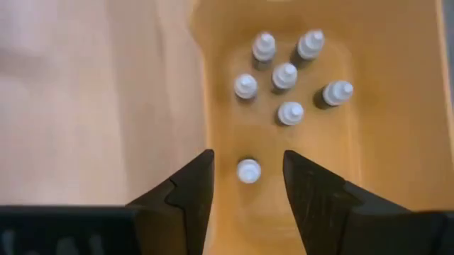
Prompt: If paint floods the photo upward from the bottom, does the round white cap at (248, 170) stay clear of it longer than the white-capped bottle at (311, 42)?
Response: no

Prompt: Which image direction, right or left, takes a centred tool toward the white-capped bottle at (311, 42)?
Response: right

Prompt: If the robot turned its wrist camera as little as possible so that the white-capped bottle at (311, 42) just slipped out of view, would it turn left or right?
Response: left

